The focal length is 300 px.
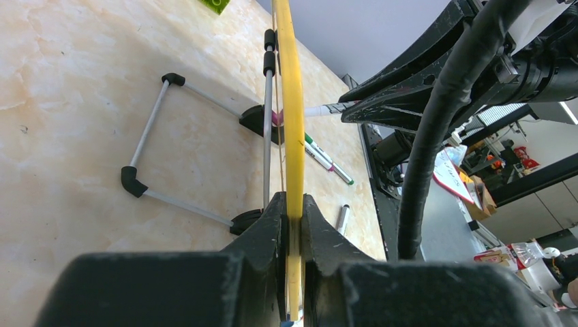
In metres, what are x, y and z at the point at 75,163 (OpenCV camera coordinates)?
(-0.155, 0.000, 0.207)

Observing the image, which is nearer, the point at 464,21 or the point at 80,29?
the point at 464,21

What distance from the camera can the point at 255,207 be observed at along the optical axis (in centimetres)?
30.9

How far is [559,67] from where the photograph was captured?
236 mm

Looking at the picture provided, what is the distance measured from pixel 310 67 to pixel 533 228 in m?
3.105

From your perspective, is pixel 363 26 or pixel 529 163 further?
pixel 529 163

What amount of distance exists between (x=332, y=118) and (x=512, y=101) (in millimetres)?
361

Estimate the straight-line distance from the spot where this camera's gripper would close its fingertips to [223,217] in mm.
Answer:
139

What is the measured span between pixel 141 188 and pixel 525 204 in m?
3.375

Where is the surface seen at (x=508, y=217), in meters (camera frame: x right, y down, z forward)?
(2.054, 0.518, 2.784)

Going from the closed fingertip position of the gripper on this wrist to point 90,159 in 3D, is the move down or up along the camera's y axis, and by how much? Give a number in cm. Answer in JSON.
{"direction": "up", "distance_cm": 2.3}

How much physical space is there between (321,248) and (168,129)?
0.244 m

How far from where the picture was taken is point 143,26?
13.29 inches

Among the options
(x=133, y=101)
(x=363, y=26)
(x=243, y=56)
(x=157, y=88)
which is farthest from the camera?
(x=363, y=26)

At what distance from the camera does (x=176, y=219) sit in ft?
0.785

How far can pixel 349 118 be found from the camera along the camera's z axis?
10.78 inches

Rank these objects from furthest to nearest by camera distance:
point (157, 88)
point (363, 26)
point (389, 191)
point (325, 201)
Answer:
point (363, 26) > point (389, 191) > point (325, 201) > point (157, 88)

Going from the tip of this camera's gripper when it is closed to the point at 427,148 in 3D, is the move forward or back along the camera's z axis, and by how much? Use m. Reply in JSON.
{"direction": "back", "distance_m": 0.052}

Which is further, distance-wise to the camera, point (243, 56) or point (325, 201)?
point (243, 56)

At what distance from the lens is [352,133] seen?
0.625 meters

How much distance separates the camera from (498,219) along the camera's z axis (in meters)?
2.831

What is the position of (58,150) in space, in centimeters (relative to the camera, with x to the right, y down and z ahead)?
(-16.5, -0.9, 20.4)

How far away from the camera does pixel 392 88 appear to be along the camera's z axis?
0.817 feet

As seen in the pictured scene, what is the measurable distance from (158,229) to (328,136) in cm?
36.6

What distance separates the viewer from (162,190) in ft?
0.801

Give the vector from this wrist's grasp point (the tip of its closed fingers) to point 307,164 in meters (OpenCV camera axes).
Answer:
(0.019, -0.018, 0.281)
